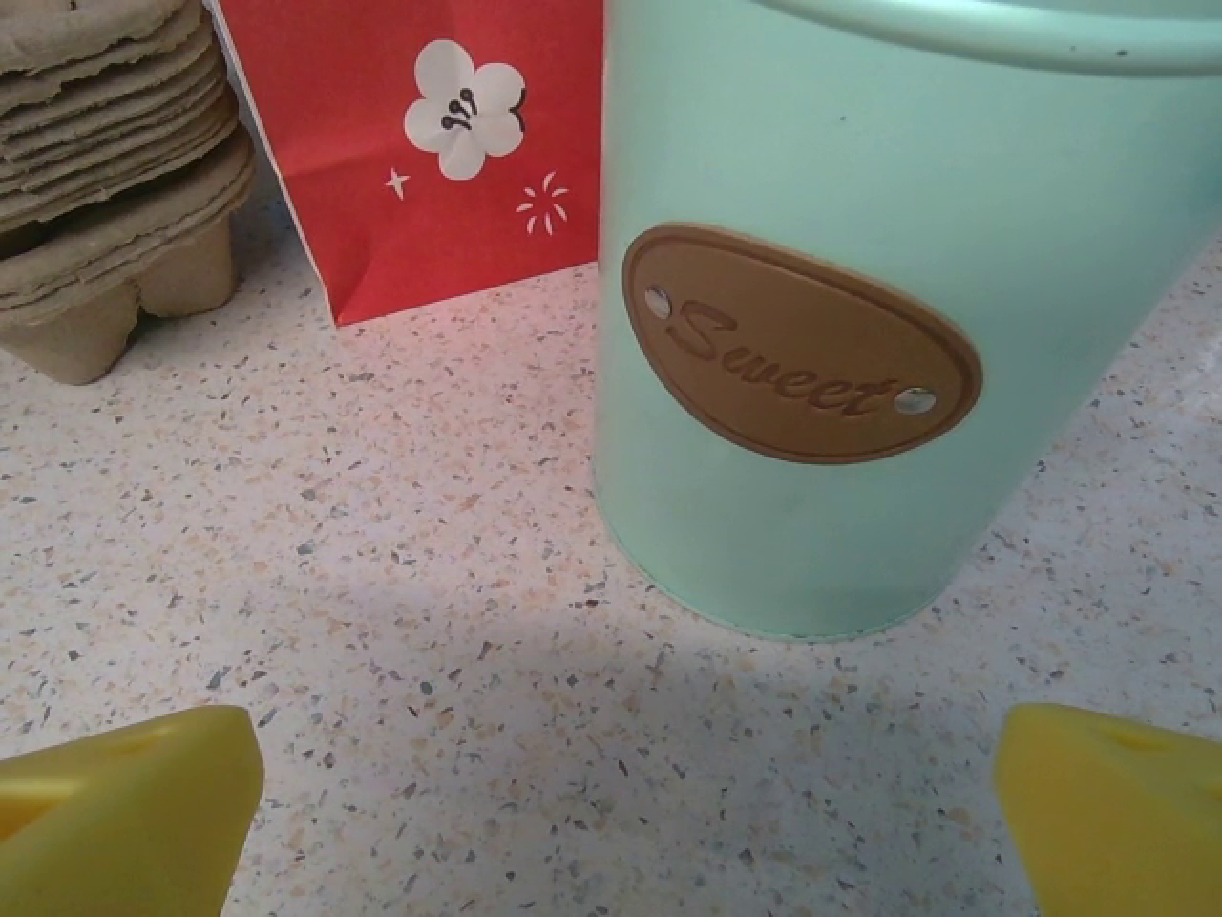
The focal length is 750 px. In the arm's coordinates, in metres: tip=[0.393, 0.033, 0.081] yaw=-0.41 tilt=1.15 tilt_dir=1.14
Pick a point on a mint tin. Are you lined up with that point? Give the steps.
Mint tin: pixel (804, 383)
Going straight down, the gripper lands at: (605, 867)
Offset right in the picture: about 0.027 m
Offset up in the picture: about 0.049 m
Picture right, in the arm's axes = (cos(yaw), sin(yaw)) = (cos(-0.41), sin(-0.41)) = (0.917, -0.399)
Picture up, in the arm's axes = (-sin(yaw), cos(yaw)) = (0.399, 0.917)
Move = offset right * picture right + offset up * picture up = 0.027 * (0.917, -0.399) + 0.049 * (0.399, 0.917) = (0.044, 0.034) m
New position = tip + move = (0.393, 0.033) + (0.044, 0.034) = (0.437, 0.067) m
Distance to move = sqrt(0.044^2 + 0.034^2) = 0.056 m
Lined up (within 0.02 m)? 0.056 >= 0.02, so no
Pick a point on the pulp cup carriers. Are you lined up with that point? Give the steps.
Pulp cup carriers: pixel (113, 172)
Going straight down, the gripper lands at: (605, 867)
Offset right in the picture: about -0.118 m
Offset up in the picture: about 0.132 m
Picture right, in the arm's axes = (cos(yaw), sin(yaw)) = (cos(-0.41), sin(-0.41)) = (0.917, -0.399)
Picture up, in the arm's axes = (-sin(yaw), cos(yaw)) = (0.399, 0.917)
Move = offset right * picture right + offset up * picture up = -0.118 * (0.917, -0.399) + 0.132 * (0.399, 0.917) = (-0.056, 0.168) m
New position = tip + move = (0.393, 0.033) + (-0.056, 0.168) = (0.337, 0.201) m
Distance to move = sqrt((-0.056)^2 + 0.168^2) = 0.177 m
Lined up (within 0.02 m)? 0.177 >= 0.02, so no
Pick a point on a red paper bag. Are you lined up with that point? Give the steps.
Red paper bag: pixel (440, 132)
Going straight down, the gripper lands at: (605, 867)
Offset right in the picture: about -0.049 m
Offset up in the picture: about 0.171 m
Picture right, in the arm's axes = (cos(yaw), sin(yaw)) = (cos(-0.41), sin(-0.41)) = (0.917, -0.399)
Picture up, in the arm's axes = (-sin(yaw), cos(yaw)) = (0.399, 0.917)
Move = offset right * picture right + offset up * picture up = -0.049 * (0.917, -0.399) + 0.171 * (0.399, 0.917) = (0.023, 0.176) m
New position = tip + move = (0.393, 0.033) + (0.023, 0.176) = (0.416, 0.209) m
Distance to move = sqrt(0.023^2 + 0.176^2) = 0.177 m
Lined up (within 0.02 m)? 0.177 >= 0.02, so no
